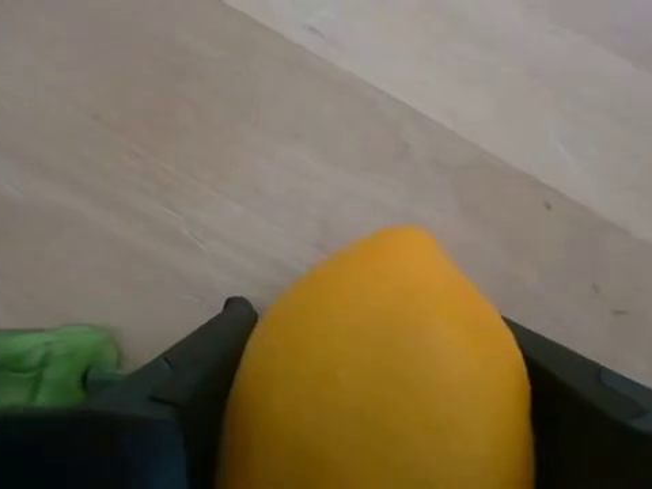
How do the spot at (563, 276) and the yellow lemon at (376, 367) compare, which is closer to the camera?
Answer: The yellow lemon at (376, 367).
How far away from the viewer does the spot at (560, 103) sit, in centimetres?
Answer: 11.7 centimetres.
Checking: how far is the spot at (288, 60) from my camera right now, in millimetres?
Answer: 114 millimetres.
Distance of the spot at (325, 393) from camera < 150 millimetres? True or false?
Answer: True.
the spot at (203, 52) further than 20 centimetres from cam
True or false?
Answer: False.
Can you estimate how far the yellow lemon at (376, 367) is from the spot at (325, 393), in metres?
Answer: 0.009 metres.
